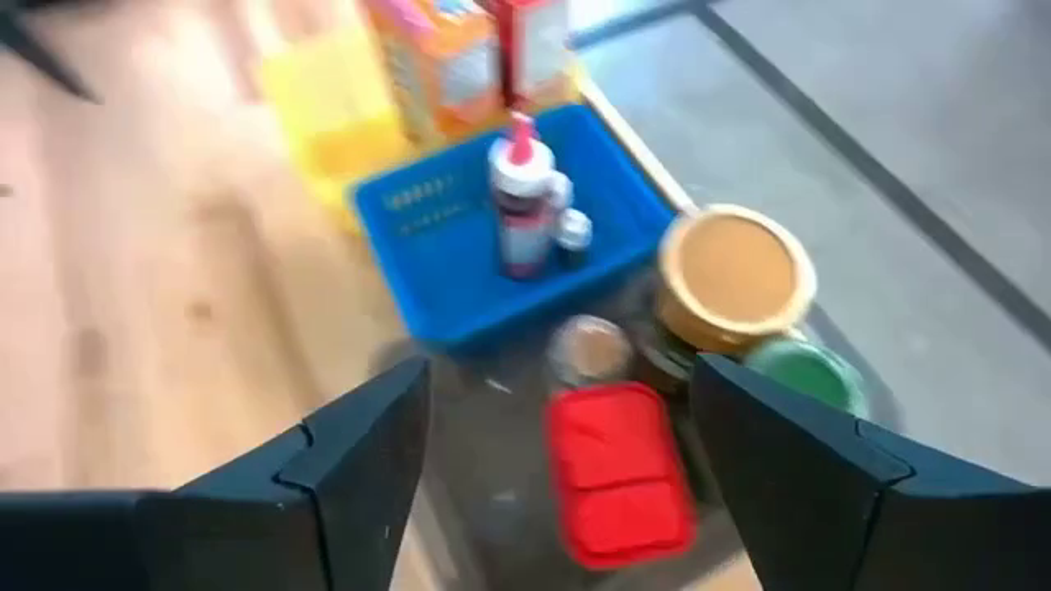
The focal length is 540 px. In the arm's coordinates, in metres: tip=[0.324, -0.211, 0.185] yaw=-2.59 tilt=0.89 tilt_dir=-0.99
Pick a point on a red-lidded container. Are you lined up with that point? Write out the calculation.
Red-lidded container: at (626, 506)
Where the gripper would land if lowered vertically: (562, 487)
Gap right in the image: about 0.024 m
Gap up in the image: about -0.007 m
Image right, in the arm's axes = (cos(yaw), sin(yaw)) = (cos(-2.59), sin(-2.59)) = (-0.852, -0.524)
Image up, in the arm's axes = (-sin(yaw), cos(yaw)) = (0.524, -0.852)
Move = gap right * image right + gap up * image up = 0.024 * (-0.852, -0.524) + (-0.007) * (0.524, -0.852) = (-0.024, -0.007) m
Target = tip + move = (0.324, -0.211) + (-0.024, -0.007) = (0.300, -0.218) m
Length of the move = sqrt((-0.024)^2 + (-0.007)^2) = 0.025 m
Lined up (within 0.02 m)? 0.025 >= 0.02, so no
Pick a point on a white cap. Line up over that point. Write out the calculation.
White cap: at (575, 222)
Where the gripper would land if lowered vertically: (562, 487)
Gap right in the image: about 0.013 m
Gap up in the image: about 0.151 m
Image right, in the arm's axes = (cos(yaw), sin(yaw)) = (cos(-2.59), sin(-2.59)) = (-0.852, -0.524)
Image up, in the arm's axes = (-sin(yaw), cos(yaw)) = (0.524, -0.852)
Move = gap right * image right + gap up * image up = 0.013 * (-0.852, -0.524) + 0.151 * (0.524, -0.852) = (0.068, -0.135) m
Target = tip + move = (0.324, -0.211) + (0.068, -0.135) = (0.392, -0.346) m
Length of the move = sqrt(0.068^2 + (-0.135)^2) = 0.151 m
Lined up already (within 0.02 m)? 0.151 >= 0.02, so no
